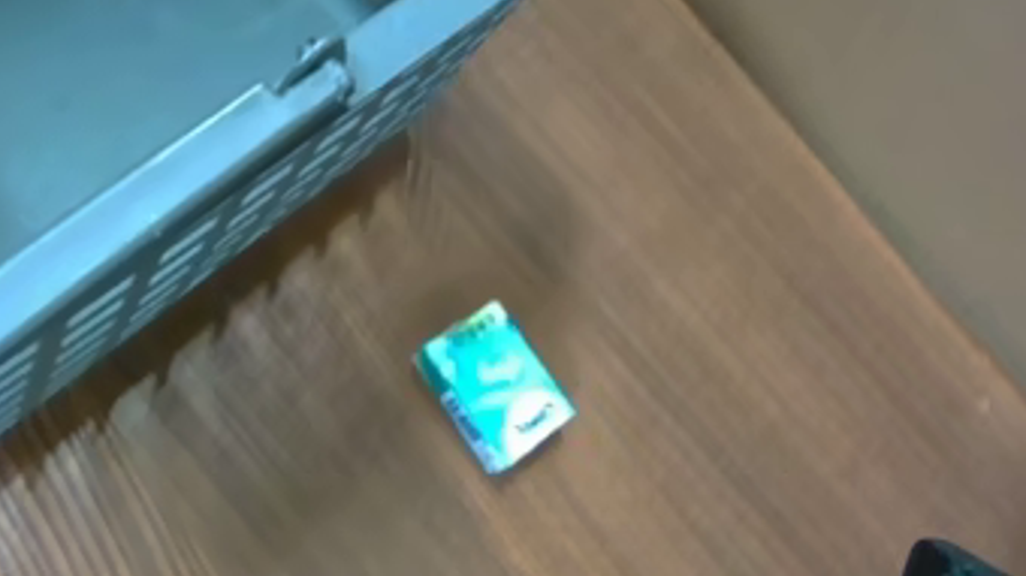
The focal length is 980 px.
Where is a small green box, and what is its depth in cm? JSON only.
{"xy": [493, 390], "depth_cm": 49.3}
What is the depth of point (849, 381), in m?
0.609
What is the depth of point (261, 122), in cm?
21.4
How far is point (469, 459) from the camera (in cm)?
50.3
